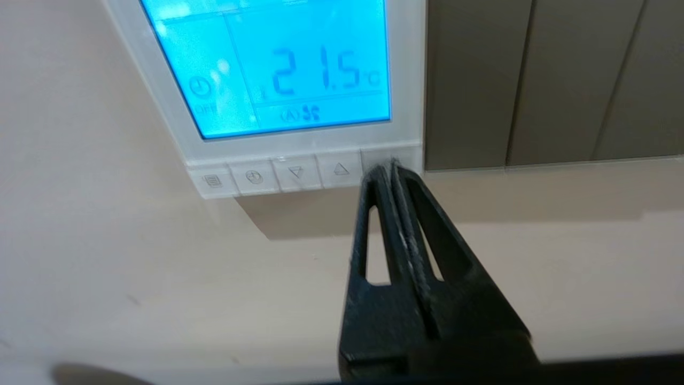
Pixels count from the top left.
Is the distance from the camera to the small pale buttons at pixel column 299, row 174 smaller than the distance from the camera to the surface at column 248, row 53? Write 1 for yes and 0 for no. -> 0
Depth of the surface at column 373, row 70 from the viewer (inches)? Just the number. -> 3.7
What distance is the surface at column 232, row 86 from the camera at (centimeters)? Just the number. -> 9.8
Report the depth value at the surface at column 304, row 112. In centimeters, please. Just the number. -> 10.2
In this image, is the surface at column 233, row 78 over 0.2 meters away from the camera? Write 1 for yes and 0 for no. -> 0
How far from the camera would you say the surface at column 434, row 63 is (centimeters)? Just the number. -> 9.5
